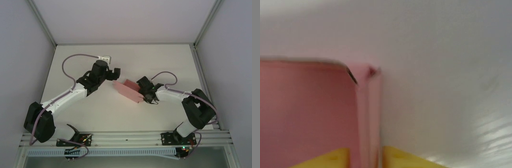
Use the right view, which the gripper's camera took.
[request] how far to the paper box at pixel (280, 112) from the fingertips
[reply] 7.1 cm
